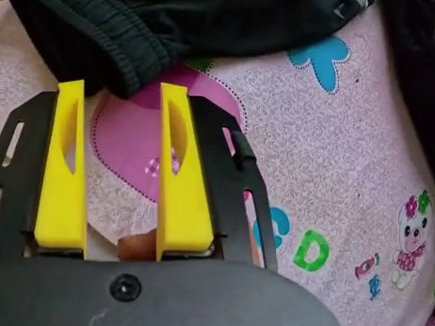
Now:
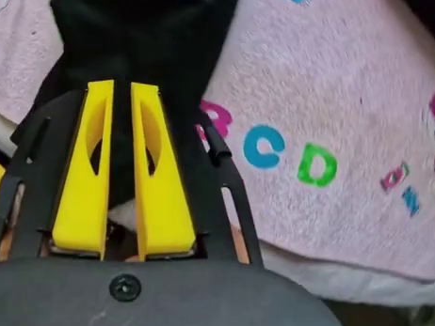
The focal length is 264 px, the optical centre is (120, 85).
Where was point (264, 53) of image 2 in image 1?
[291, 135]
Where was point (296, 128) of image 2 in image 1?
[302, 214]
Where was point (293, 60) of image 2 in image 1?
[314, 148]
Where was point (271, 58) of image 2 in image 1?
[296, 142]
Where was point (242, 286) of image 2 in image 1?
on the gripper
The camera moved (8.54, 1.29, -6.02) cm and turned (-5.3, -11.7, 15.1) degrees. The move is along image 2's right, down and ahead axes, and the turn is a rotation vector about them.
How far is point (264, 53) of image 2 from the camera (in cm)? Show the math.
In image 1: (291, 135)
Lens distortion: too large to triangulate
Depth ≈ 28.1 cm
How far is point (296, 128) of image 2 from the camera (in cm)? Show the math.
In image 1: (302, 214)
Lens distortion: too large to triangulate
Depth ≈ 26.2 cm
